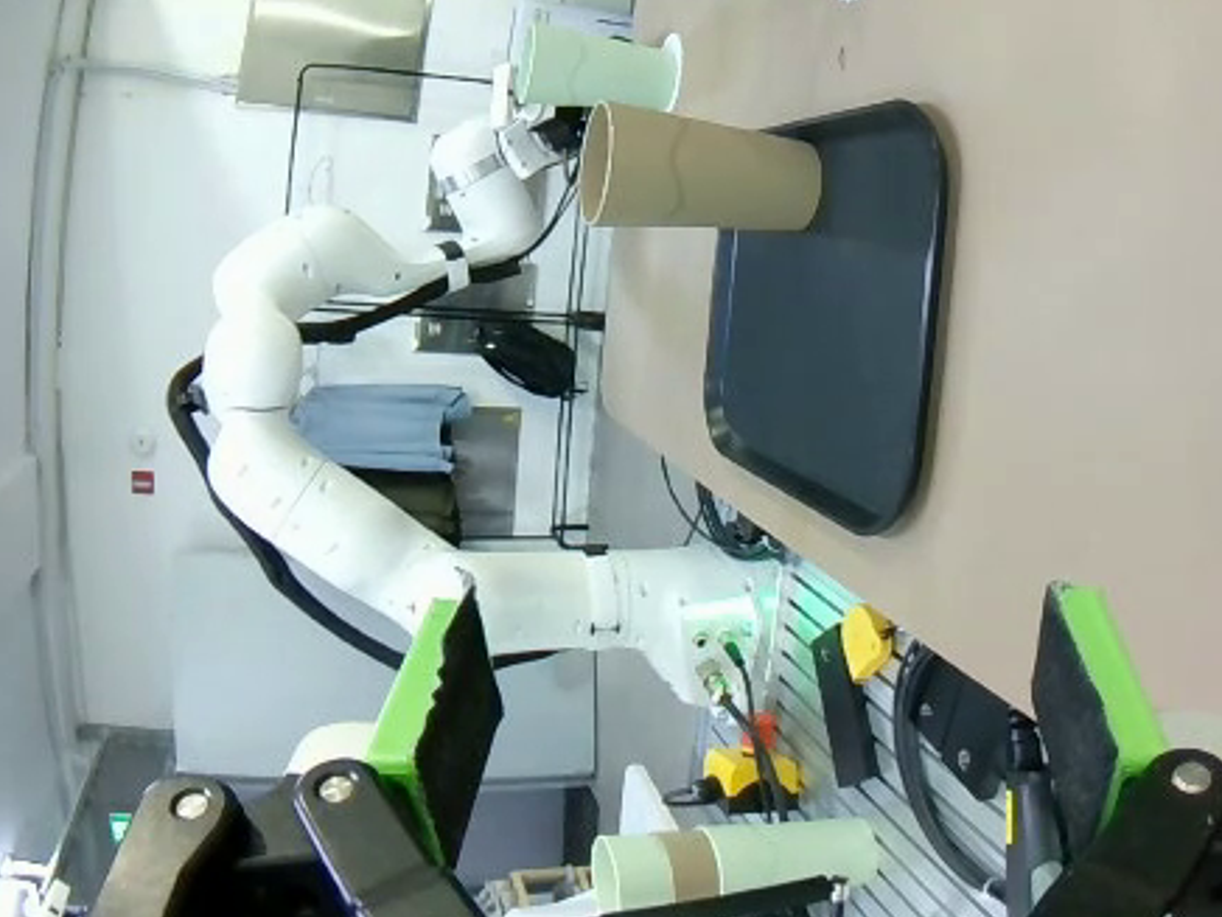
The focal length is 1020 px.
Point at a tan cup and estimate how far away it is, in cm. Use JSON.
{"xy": [654, 166], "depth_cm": 64.9}
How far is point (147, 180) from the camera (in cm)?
380.0
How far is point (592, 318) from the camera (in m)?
4.52
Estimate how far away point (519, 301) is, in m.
4.43
